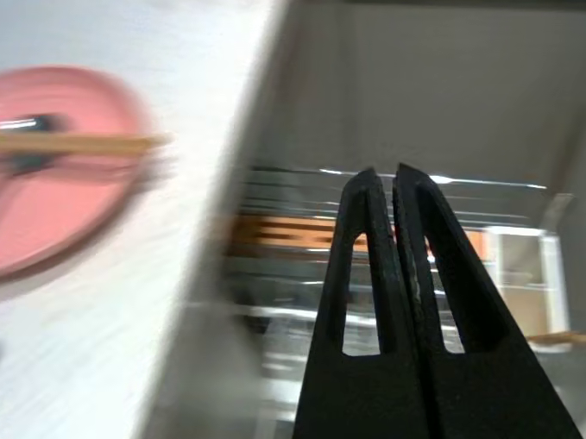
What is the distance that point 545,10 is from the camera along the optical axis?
61.9cm

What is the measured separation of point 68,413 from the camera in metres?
0.303

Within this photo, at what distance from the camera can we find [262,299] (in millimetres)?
746

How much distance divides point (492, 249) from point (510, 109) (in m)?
0.208

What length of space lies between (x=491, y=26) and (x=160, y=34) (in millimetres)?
380

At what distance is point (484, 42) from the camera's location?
0.665 metres

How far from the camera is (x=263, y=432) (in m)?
0.739

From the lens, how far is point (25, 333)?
335 millimetres

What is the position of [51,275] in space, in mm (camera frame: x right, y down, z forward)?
(-148, 34, 357)

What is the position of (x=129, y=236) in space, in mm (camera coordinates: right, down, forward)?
(-105, 11, 370)

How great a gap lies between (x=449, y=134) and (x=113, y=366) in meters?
0.613

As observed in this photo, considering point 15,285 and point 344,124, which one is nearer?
point 15,285

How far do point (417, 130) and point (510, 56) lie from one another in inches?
6.84

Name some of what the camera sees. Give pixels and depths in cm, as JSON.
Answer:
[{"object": "rack", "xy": [280, 232], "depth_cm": 71.0}]

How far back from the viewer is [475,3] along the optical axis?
0.627 m

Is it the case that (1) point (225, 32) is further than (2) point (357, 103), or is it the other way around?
(2) point (357, 103)

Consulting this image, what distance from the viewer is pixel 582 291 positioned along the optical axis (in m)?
0.618

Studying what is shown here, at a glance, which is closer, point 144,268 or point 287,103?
point 144,268
